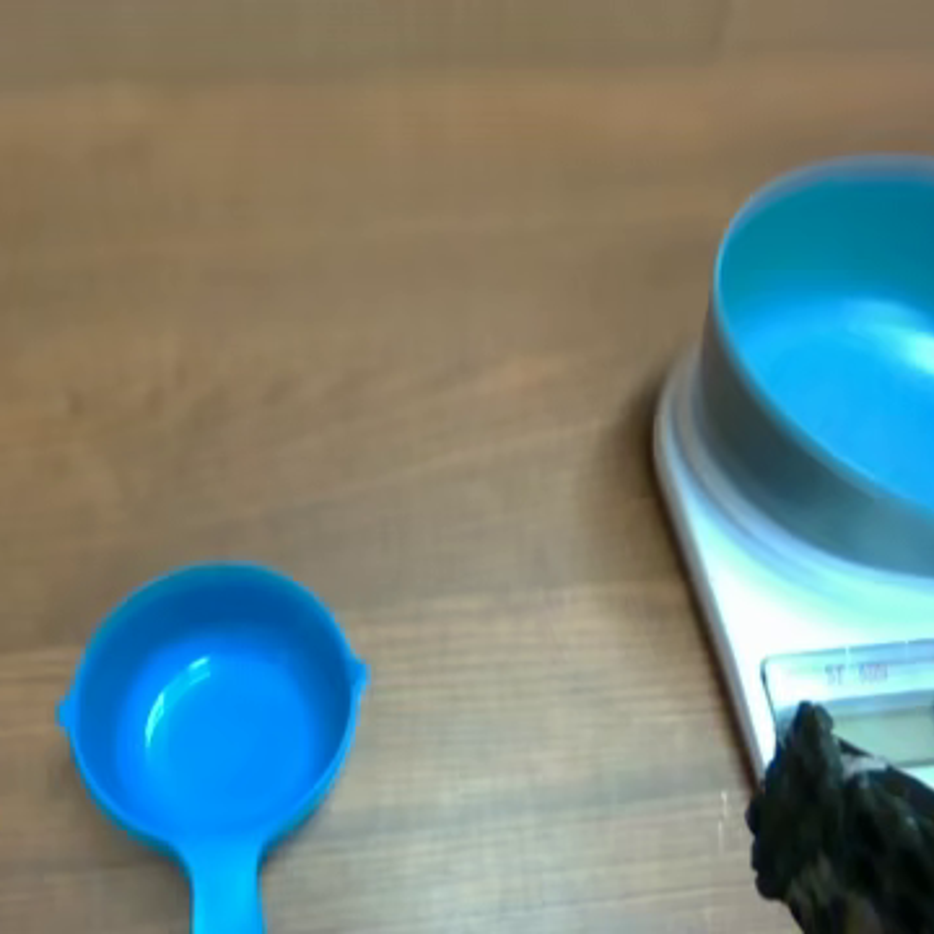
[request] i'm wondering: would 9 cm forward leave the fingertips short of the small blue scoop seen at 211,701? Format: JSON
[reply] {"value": true}
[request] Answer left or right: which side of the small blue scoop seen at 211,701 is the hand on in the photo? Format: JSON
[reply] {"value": "right"}
